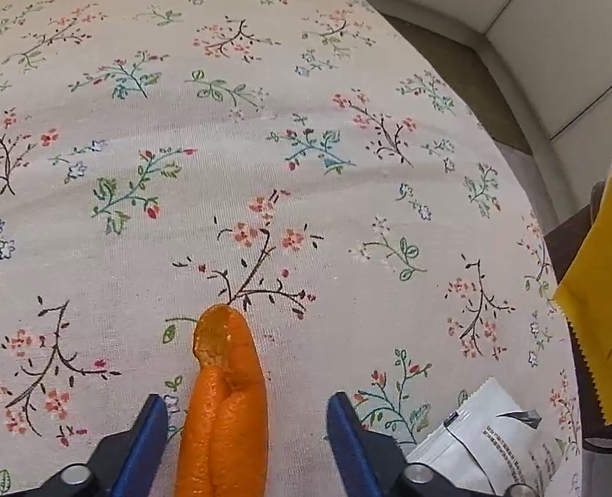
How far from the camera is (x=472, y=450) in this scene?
0.423ft

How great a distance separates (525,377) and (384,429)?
0.100 metres

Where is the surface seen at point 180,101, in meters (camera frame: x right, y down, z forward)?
(-0.062, -0.079, 0.176)

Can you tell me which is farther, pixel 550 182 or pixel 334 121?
pixel 550 182

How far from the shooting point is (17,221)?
0.413ft

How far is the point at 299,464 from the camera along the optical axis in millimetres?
123

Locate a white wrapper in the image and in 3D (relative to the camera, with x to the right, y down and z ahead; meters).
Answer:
(489, 443), at (0.084, 0.079, 0.131)

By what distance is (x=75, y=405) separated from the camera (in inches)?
4.19

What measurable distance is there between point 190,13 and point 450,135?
0.195 meters

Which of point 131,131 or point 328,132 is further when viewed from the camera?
point 328,132

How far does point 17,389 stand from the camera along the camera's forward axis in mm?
100

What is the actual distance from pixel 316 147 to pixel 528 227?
159mm

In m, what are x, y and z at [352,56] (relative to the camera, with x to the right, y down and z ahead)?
(0.037, -0.137, 0.239)

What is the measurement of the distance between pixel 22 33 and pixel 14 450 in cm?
26.8

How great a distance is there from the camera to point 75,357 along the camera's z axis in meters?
0.113

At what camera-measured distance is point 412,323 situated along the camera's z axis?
16.3 cm

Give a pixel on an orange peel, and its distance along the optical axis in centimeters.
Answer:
(222, 455), 9.5 centimeters

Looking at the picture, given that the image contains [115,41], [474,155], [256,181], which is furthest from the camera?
[474,155]

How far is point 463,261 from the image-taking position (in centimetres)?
18.9
